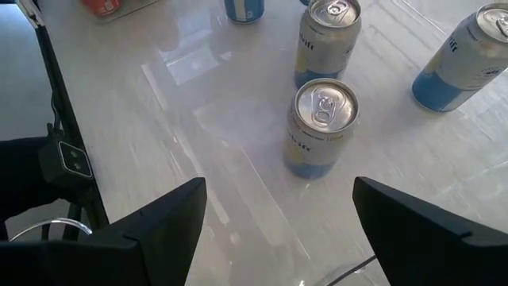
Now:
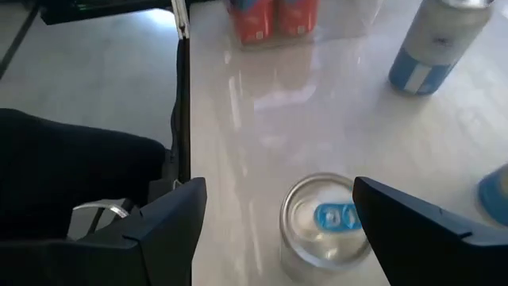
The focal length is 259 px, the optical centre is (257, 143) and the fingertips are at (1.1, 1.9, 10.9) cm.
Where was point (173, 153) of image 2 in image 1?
[58, 126]
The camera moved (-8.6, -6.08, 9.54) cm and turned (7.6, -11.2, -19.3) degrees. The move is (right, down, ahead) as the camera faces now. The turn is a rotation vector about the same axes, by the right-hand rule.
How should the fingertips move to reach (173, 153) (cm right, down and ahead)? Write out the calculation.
In image 1: (58, 126)
Lens distortion: small
Without the rotation = (58, 126) rotated by (-7.6, 11.2, 19.3) degrees = (139, 111)
Parallax in y = 111 - 153 = -42 px
Pixels from centre = 111 - 143 = -32 px
Depth = (focal length * move down - pixels from centre * move ahead) / parallax = (259 * (-6.08) - (-32) * 9.54) / (-42) = (-1574.72 - (-305.28)) / (-42) = -1269.44 / (-42) = 30.2 cm
Right of the camera = (x - centre x) * depth / focal length = (173 - 257) * 30.2 / 259 = -9.8 cm
Down from the camera = (y - centre y) * depth / focal length = (153 - 143) * 30.2 / 259 = 1.2 cm
From the fingertips = (right, down, depth) - fingertips = (-9.8, 1.2, 30.2) - (1.1, 1.9, 10.9) = (-10.9, -0.7, 19.3) cm
If I closed now, would that point be between the fingertips? no
